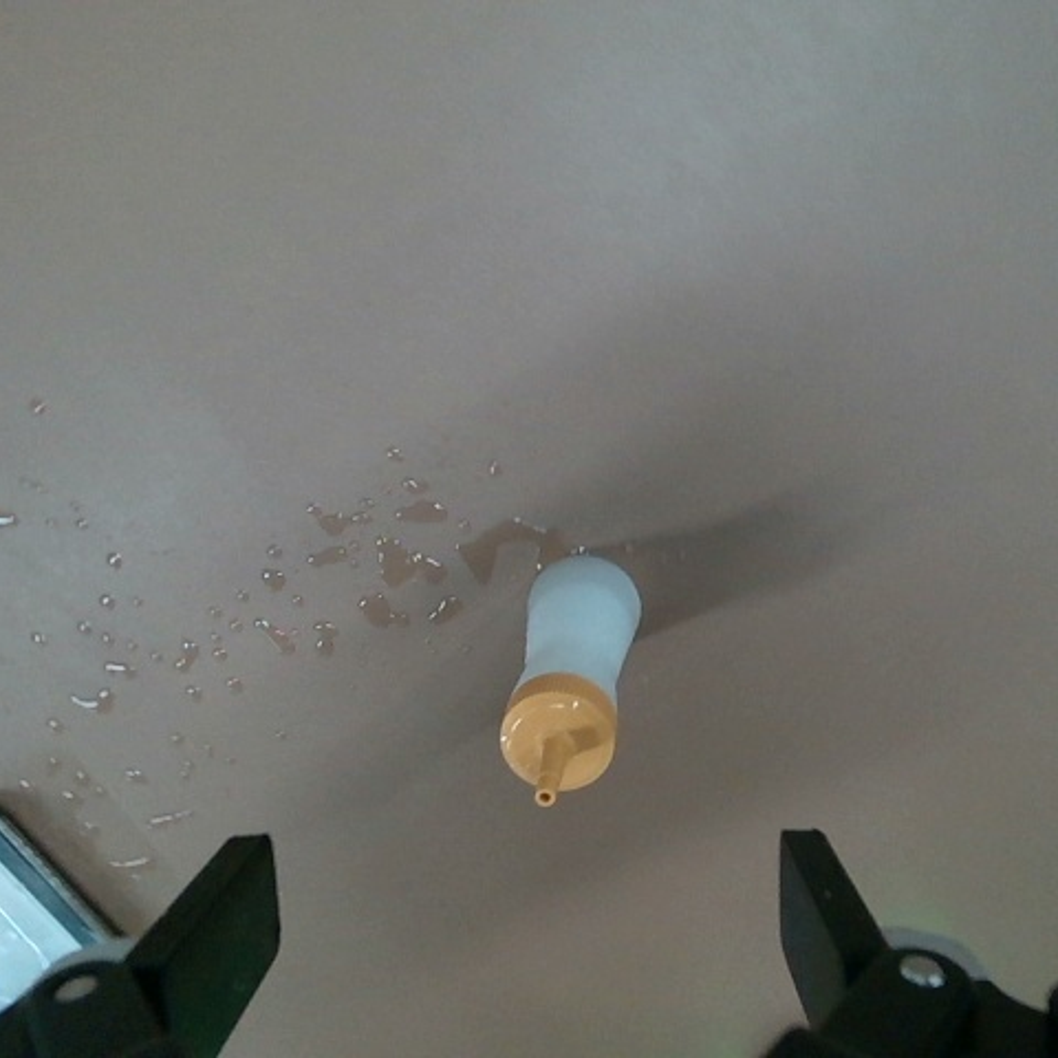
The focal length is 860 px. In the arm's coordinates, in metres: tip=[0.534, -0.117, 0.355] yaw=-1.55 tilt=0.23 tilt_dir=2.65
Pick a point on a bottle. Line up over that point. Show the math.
Bottle: at (585, 605)
Spot straight below the gripper: (631, 441)
Error right in the picture ≈ -0.023 m
Error up in the picture ≈ -0.079 m
Picture right, in the arm's axes = (cos(yaw), sin(yaw)) = (cos(-1.55), sin(-1.55)) = (0.021, -1.000)
Picture up, in the arm's axes = (-sin(yaw), cos(yaw)) = (1.000, 0.021)
Move = error right * picture right + error up * picture up = -0.023 * (0.021, -1.000) + (-0.079) * (1.000, 0.021) = (-0.079, 0.021) m
New position = tip + move = (0.534, -0.117) + (-0.079, 0.021) = (0.455, -0.096) m
Length of the move = sqrt((-0.079)^2 + 0.021^2) = 0.082 m
Lined up already (within 0.02 m)? 0.082 >= 0.02, so no
